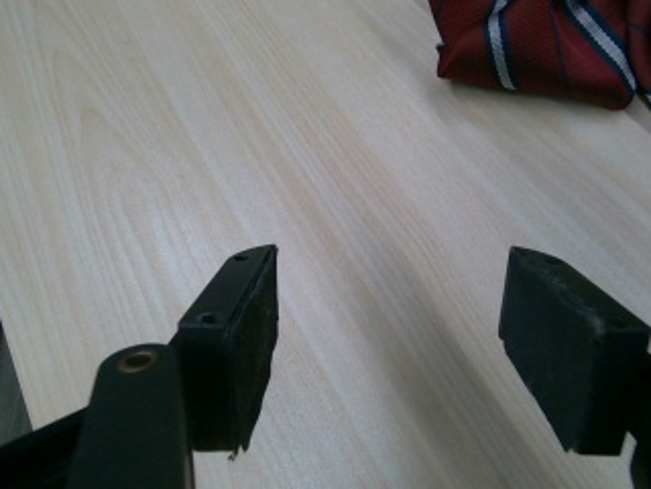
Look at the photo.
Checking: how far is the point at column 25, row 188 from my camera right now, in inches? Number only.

8.1

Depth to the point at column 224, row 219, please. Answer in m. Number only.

0.176

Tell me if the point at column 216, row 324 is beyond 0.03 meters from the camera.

Yes.

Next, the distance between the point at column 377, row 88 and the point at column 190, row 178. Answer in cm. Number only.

8.4

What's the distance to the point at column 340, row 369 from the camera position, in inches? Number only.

5.9

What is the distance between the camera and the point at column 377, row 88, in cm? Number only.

17.6

